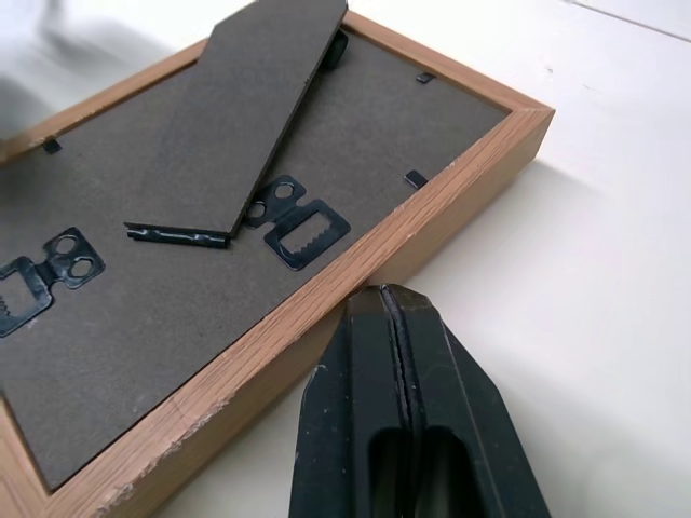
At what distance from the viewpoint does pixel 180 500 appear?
0.095 metres

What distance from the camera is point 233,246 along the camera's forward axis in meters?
0.103

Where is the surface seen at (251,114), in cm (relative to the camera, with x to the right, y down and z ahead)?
(-2.5, -4.1, 12.2)

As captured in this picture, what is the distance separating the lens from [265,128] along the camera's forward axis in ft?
0.388

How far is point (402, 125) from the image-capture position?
0.125 m

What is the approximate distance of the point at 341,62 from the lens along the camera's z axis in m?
0.145

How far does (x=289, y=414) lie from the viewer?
10.5cm

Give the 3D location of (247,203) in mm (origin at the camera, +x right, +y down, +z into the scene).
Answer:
(-23, -14, 107)

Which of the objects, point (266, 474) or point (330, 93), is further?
point (330, 93)

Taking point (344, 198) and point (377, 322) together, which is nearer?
point (377, 322)

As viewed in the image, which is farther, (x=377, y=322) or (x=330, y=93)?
(x=330, y=93)

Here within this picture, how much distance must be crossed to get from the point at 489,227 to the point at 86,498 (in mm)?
121

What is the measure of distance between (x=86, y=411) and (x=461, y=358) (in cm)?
7.2

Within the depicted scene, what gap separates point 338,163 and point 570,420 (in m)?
0.087

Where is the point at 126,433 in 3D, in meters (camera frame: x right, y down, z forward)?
(-0.040, 0.033, 0.079)

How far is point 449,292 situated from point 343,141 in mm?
53

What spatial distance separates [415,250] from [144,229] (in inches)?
2.69

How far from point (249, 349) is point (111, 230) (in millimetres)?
53

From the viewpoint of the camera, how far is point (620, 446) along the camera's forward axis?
98 millimetres

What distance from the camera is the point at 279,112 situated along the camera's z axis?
0.396 feet

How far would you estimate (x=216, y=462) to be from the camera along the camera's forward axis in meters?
0.099
